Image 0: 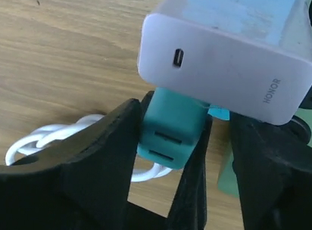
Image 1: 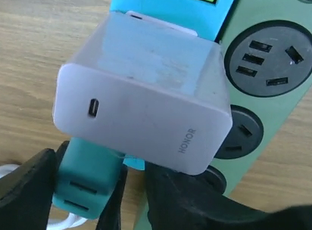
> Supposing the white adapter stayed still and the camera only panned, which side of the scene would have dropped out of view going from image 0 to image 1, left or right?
left
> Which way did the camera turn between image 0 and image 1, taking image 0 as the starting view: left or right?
right
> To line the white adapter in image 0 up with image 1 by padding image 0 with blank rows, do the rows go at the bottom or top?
top
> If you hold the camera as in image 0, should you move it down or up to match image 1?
up
